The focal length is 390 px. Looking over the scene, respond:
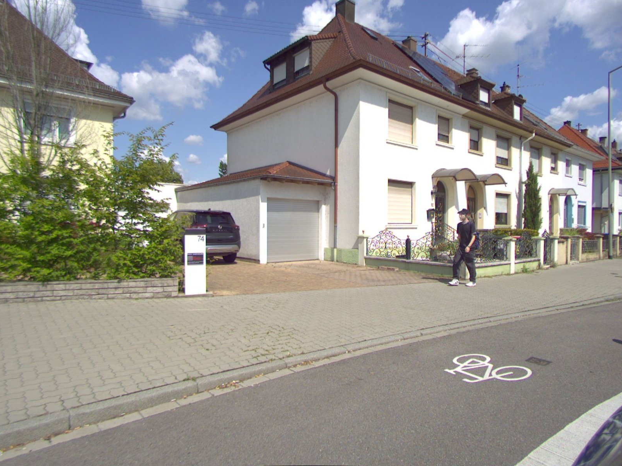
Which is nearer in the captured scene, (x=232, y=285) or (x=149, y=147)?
(x=149, y=147)

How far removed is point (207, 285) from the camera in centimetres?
818

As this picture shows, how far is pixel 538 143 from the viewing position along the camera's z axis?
72.0ft

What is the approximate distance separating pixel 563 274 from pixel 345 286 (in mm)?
6923

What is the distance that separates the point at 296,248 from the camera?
44.6 ft

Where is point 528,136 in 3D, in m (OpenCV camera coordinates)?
(11.78, -5.06, 20.91)

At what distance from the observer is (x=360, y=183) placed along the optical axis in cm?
1284

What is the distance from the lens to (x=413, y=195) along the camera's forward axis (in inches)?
586

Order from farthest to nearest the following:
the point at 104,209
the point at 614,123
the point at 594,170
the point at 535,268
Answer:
the point at 594,170 → the point at 614,123 → the point at 535,268 → the point at 104,209

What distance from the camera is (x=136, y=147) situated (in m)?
6.97

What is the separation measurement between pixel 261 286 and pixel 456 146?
471 inches

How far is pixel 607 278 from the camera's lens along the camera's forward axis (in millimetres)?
10503

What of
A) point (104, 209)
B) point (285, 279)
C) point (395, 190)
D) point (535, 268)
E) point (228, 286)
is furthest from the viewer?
point (395, 190)

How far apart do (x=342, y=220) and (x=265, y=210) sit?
2777 mm

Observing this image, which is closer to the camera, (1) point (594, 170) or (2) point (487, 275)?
(2) point (487, 275)

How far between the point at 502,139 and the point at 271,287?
1671cm

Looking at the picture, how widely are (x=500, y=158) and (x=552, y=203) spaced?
6.33 meters

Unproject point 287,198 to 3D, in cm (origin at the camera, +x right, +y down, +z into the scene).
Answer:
(-82, -115, 1333)

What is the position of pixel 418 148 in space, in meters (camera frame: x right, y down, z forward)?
(4.15, -3.15, 14.86)

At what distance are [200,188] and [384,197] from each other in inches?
299

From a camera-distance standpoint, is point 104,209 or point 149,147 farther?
point 104,209

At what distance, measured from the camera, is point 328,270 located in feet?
36.1

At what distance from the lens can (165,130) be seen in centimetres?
671
